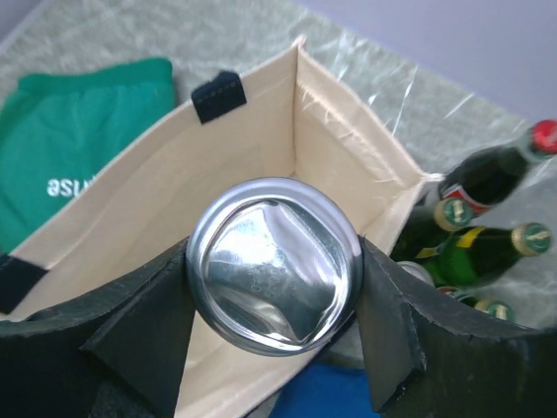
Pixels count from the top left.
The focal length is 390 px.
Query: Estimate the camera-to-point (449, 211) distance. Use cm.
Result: It's 32.0 centimeters away.
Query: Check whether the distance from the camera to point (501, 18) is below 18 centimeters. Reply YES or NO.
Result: NO
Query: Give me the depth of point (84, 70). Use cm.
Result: 56.7 centimeters, roughly.
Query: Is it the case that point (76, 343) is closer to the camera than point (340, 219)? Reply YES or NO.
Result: YES
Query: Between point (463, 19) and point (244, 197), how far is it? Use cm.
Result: That's roughly 49.7 centimeters.
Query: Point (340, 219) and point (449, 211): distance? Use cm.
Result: Around 23.7 centimeters.
